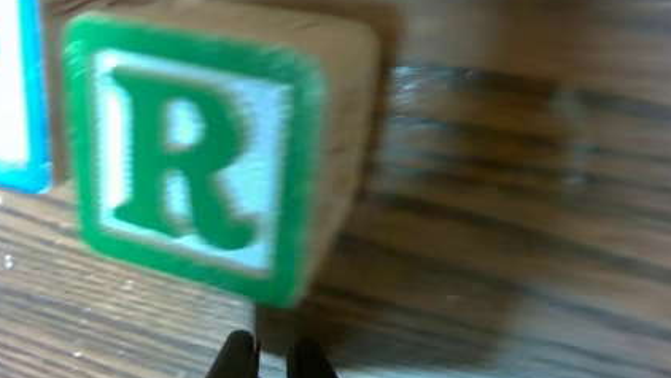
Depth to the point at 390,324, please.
Its depth is about 0.094 meters.
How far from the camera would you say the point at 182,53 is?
The depth is 0.052 meters.
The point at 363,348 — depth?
Roughly 0.097 meters.
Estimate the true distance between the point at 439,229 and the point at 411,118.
Best guess: 0.019 meters.
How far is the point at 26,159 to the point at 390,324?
Straight line: 0.064 meters.
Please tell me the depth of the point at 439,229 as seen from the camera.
Looks like 0.085 meters.
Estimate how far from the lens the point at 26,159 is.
That's 0.062 meters.
